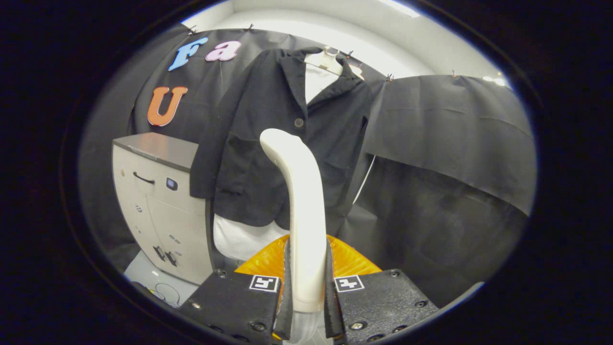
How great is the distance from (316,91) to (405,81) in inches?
33.07

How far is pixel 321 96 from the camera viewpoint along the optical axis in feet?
1.222

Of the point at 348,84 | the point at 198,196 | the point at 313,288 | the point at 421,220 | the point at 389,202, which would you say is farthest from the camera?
the point at 389,202

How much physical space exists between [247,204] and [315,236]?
30.1 cm

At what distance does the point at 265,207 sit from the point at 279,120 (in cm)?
25.3

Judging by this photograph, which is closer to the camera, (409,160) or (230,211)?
(230,211)

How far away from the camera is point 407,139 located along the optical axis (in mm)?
697

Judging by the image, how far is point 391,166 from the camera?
854mm

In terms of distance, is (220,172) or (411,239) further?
(411,239)

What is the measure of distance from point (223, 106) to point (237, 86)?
0.074 meters

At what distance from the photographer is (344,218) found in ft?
3.525

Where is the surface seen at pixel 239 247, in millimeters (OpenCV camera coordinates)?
(-212, 249, 374)

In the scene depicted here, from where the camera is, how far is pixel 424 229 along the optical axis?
55.7cm

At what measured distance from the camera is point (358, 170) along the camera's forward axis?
1031 mm

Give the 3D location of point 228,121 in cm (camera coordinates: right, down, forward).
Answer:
(-20.2, -14.6, 31.8)

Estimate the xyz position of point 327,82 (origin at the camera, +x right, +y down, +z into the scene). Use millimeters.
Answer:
(49, -315, 381)

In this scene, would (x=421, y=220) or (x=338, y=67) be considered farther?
(x=421, y=220)

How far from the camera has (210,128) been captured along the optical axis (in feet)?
1.003

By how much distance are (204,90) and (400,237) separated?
4.534 feet

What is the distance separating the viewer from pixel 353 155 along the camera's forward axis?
0.495 m

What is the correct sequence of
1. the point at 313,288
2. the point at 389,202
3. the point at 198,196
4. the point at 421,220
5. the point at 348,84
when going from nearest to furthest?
the point at 313,288 < the point at 198,196 < the point at 348,84 < the point at 421,220 < the point at 389,202

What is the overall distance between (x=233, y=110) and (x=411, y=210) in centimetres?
88.9

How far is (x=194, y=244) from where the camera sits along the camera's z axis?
1.221 ft
